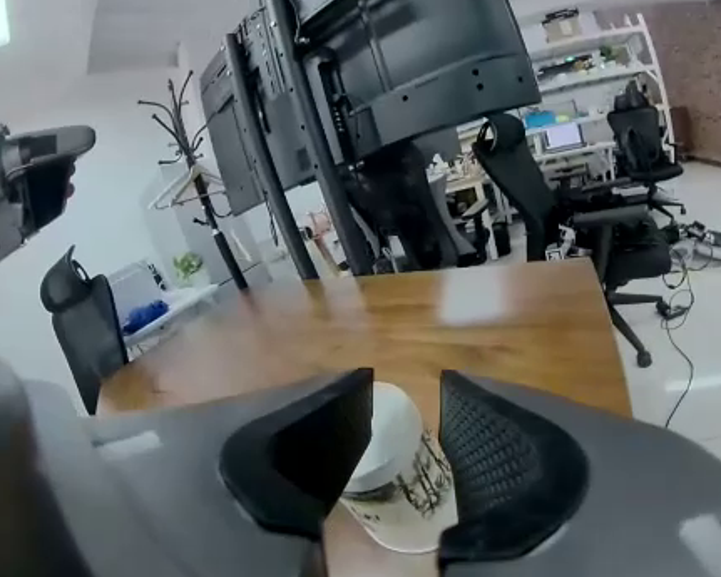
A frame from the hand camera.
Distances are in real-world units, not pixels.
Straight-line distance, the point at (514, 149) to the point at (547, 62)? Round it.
209 cm
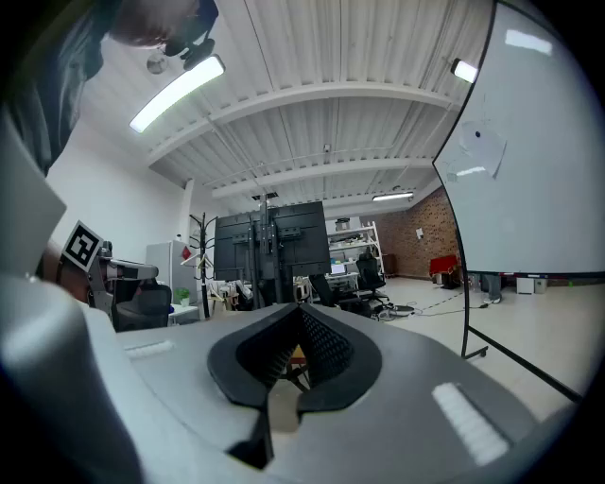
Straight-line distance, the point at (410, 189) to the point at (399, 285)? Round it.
261 cm
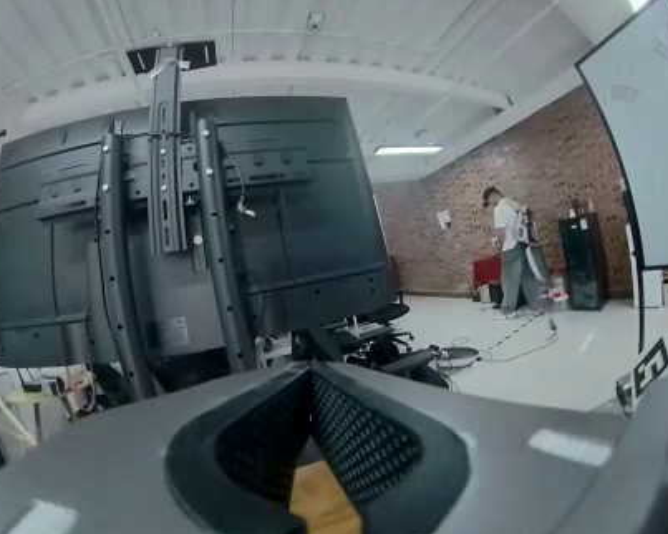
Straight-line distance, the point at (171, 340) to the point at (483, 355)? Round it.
221 cm
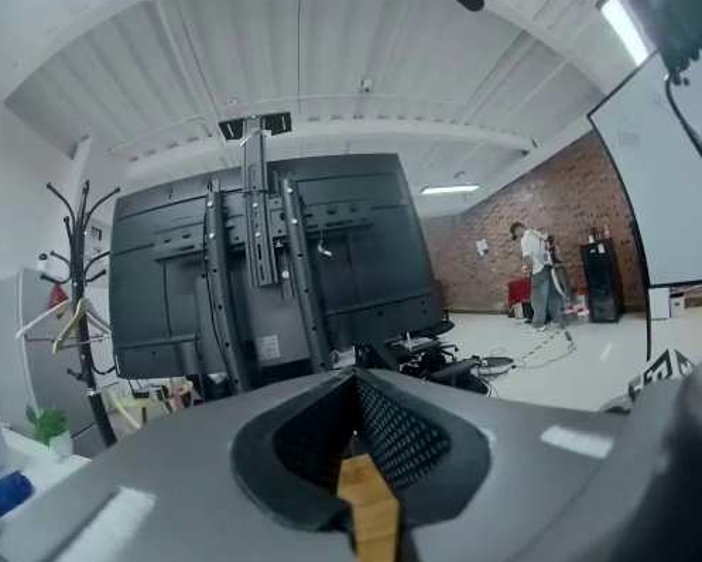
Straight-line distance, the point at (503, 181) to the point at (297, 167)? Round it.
363 cm
